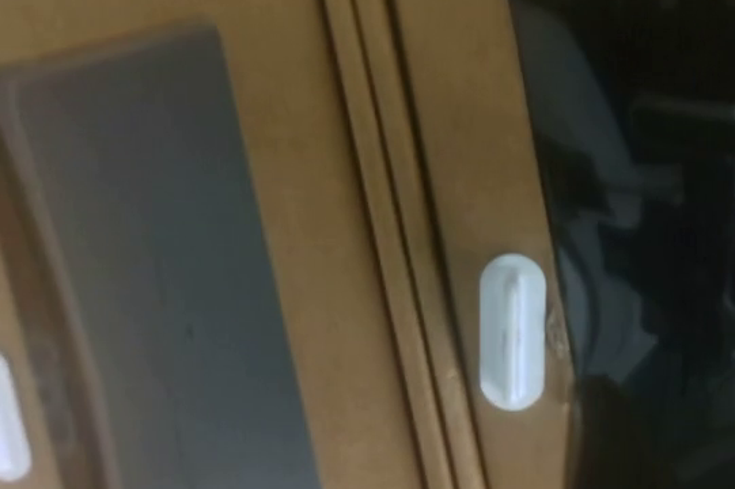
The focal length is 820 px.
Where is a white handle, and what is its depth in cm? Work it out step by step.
Position in the image: (512, 332)
Edges: (512, 254), (512, 410)
Size in the image = 410 - 254 = 156 px
Real size ≈ 4.0 cm
Depth = focal length × real size / size in the image = 820 × 4.0 / 156 = 21.0 cm
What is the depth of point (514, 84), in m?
0.201
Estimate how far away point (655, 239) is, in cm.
20.2
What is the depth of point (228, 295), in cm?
22.2
